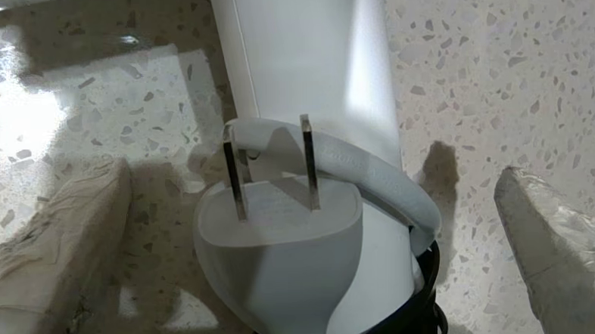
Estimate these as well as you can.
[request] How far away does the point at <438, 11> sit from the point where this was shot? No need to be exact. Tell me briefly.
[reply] Its depth is about 15 cm.
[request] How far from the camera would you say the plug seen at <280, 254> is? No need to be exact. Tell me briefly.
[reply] It's about 9 cm away.
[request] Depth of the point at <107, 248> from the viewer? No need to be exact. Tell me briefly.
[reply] It's 10 cm away.
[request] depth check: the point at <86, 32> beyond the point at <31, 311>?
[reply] yes
